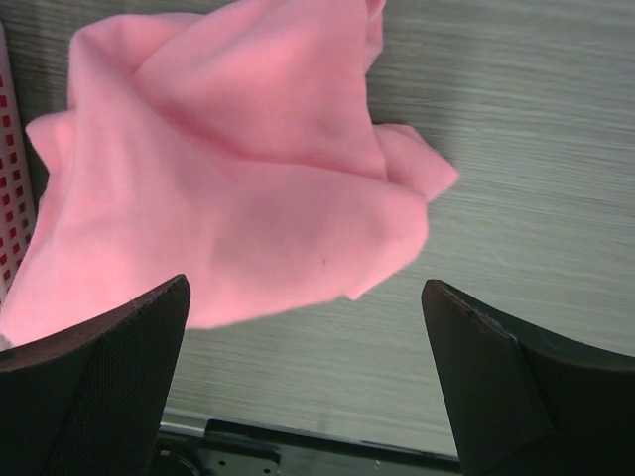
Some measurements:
What distance separates the crumpled light pink t-shirt at (227, 188) from the camera?
A) 18.1 centimeters B) 3.9 centimeters C) 8.4 centimeters
-> A
what sideways move puts the gripper in line with the crumpled light pink t-shirt at (227, 188)?
A) left: 3.8 centimeters B) right: 3.8 centimeters
-> A
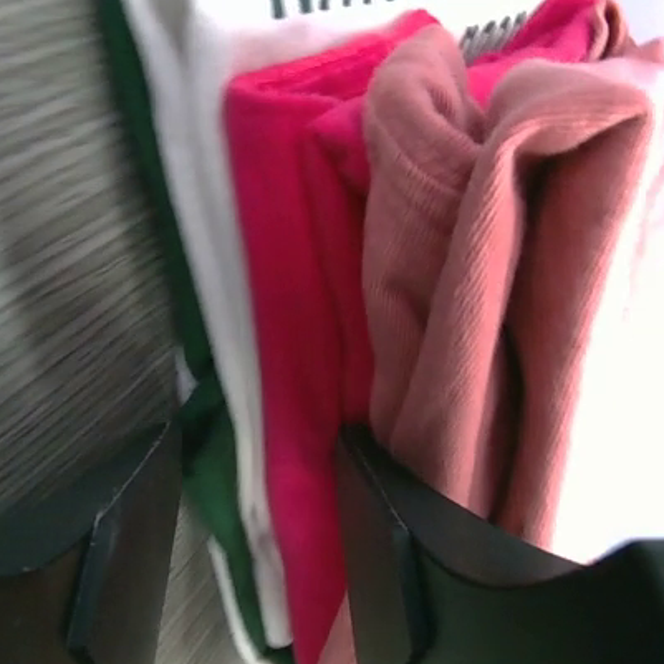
What distance separates the salmon-red t-shirt at (477, 269) from the camera?
A) 9.9 centimeters B) 5.3 centimeters C) 35.3 centimeters D) 18.7 centimeters
-> A
what sideways move puts the gripper in line with the salmon-red t-shirt at (477, 269)?
A) left: 3.6 centimeters B) right: 3.6 centimeters
-> B
